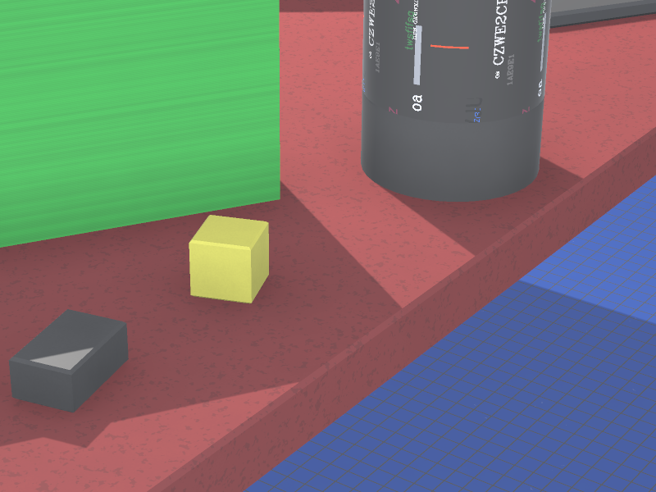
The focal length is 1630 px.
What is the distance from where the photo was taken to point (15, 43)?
68.4 cm

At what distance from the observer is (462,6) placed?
0.724 m

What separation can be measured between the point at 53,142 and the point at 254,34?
0.101m

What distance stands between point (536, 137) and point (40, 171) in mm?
236

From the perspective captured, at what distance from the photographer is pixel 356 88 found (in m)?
0.896

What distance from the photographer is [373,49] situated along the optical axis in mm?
760

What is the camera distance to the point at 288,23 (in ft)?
3.254

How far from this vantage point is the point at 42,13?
683 millimetres

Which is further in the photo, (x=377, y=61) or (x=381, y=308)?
(x=377, y=61)

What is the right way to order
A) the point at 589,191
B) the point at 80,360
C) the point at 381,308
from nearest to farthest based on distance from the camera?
the point at 80,360 < the point at 381,308 < the point at 589,191

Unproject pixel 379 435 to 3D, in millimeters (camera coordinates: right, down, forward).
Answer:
(54, 200, 1726)

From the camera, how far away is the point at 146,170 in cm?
73.4

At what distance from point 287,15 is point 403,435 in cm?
80.5

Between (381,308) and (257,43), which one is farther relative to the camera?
(257,43)

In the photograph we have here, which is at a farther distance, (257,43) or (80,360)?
(257,43)

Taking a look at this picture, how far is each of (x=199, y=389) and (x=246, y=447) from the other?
1.28 inches

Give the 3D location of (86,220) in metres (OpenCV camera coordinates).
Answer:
(-0.109, -0.012, 0.732)

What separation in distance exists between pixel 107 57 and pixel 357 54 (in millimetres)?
268

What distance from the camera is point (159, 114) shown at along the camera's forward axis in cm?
72.4

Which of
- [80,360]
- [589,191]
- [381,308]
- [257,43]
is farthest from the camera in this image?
[589,191]

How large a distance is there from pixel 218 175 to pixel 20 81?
10.6cm

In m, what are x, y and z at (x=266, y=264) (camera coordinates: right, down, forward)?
(-0.026, 0.008, 0.693)

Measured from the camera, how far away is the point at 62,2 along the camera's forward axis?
2.245ft
